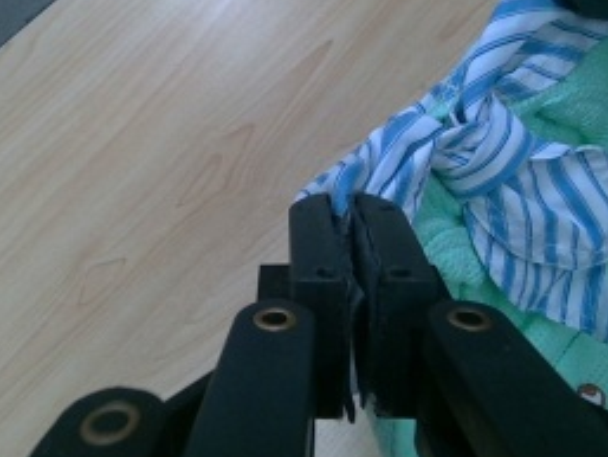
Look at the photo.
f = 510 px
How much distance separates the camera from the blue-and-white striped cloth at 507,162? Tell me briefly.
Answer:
That's 109mm.
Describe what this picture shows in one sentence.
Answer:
A black robot gripper is held over a light wood-grain surface, with its tips at a blue-and-white striped cloth that is knotted and lies against a mint-green cloth.
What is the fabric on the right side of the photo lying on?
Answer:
A light wood-grain surface
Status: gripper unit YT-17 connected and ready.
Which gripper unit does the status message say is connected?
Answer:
YT-17
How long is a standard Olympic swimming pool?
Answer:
50 metres
